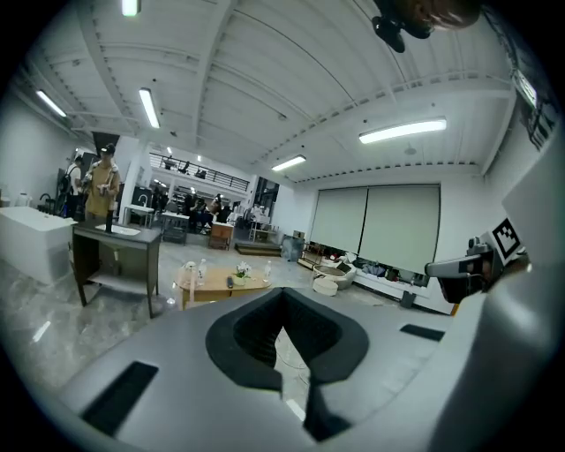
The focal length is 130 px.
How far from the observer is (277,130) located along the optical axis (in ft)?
7.569

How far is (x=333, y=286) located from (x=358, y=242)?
165.4 centimetres

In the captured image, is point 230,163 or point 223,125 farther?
point 230,163

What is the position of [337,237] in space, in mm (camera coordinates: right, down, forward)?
(1668, 408, 3748)

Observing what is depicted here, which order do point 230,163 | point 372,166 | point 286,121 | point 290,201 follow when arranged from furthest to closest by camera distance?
point 290,201
point 230,163
point 372,166
point 286,121

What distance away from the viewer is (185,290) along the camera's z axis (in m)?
0.869

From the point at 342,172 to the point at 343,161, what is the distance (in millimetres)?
657

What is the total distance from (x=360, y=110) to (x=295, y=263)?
3927mm

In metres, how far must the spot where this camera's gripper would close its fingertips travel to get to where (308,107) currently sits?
2.376

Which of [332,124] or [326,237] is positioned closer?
[332,124]

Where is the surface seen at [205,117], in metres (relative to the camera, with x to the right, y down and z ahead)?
(-1.537, -2.160, 2.059)

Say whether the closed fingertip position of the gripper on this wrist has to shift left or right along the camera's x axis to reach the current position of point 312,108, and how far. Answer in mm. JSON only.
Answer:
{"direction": "right", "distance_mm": 467}

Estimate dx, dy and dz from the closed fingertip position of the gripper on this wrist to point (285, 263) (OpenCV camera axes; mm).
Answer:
(123, 1111, 3723)

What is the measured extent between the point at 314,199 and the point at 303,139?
97.03 inches

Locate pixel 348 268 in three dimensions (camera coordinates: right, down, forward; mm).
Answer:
(1538, 1027, 2786)

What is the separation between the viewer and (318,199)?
454.9cm

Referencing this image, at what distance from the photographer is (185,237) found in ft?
11.097

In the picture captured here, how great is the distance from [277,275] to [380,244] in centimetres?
255.3

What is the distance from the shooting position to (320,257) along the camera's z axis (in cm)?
378.1

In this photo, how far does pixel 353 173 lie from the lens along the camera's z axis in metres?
3.319

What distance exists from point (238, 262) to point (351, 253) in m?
2.851

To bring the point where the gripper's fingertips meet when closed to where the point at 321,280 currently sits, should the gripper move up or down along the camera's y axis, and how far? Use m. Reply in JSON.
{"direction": "down", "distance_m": 1.035}

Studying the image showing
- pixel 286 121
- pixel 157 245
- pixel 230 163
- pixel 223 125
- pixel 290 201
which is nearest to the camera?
pixel 157 245

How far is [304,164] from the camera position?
11.766 feet

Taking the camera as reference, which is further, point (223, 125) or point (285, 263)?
point (285, 263)

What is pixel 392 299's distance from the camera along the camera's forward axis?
2.119 metres

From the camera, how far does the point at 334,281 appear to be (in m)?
2.411
